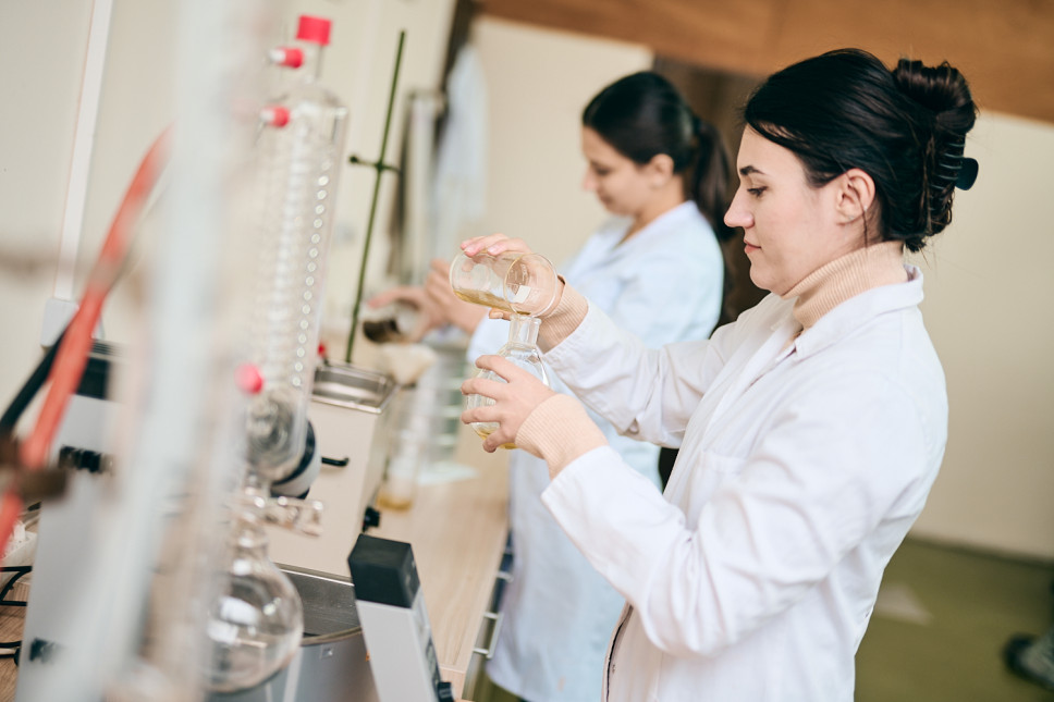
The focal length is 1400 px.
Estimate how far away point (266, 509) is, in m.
1.249
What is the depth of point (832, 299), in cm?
166.9
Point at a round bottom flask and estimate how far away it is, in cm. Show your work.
Pixel: (252, 617)
Opposite edges: (243, 689), (262, 530)
Apparent size = sqrt((262 - 243)^2 + (689 - 530)^2) = 160 px
Physical size ≈ 14.4 cm
Distance from the camera = focal length * physical size / apparent size = 1400 * 14.4 / 160 = 126.0 cm
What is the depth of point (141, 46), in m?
1.903
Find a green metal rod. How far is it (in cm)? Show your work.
Pixel: (374, 207)
Opposite edges: (347, 360), (403, 31)
Apparent size = sqrt((403 - 347)^2 + (360 - 31)^2) = 334 px
Physical size ≈ 54.9 cm
Distance from the camera = focal length * physical size / apparent size = 1400 * 54.9 / 334 = 230.1 cm
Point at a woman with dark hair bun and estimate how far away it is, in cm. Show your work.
Pixel: (767, 398)
Opposite edges: (653, 699), (902, 63)
Apparent size = sqrt((902 - 653)^2 + (699 - 63)^2) = 683 px
Physical size ≈ 79.1 cm
Distance from the camera = focal length * physical size / apparent size = 1400 * 79.1 / 683 = 162.1 cm
